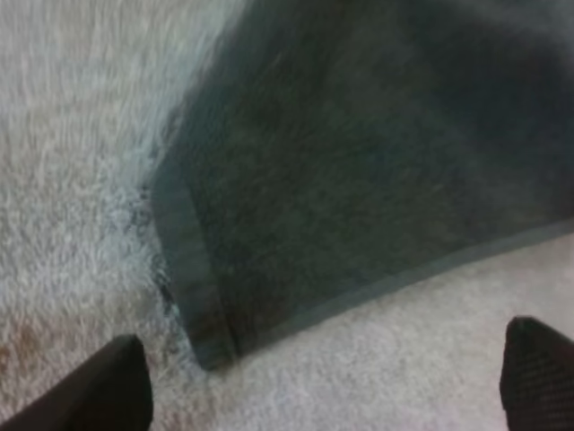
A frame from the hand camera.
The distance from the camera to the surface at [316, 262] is 21 centimeters.
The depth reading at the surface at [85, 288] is 18 centimeters.
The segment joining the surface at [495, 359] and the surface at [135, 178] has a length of 19 centimeters.
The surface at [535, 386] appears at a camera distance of 6 centimeters.
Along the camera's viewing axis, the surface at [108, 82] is 19 centimeters out.
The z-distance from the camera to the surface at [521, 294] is 29 centimeters.
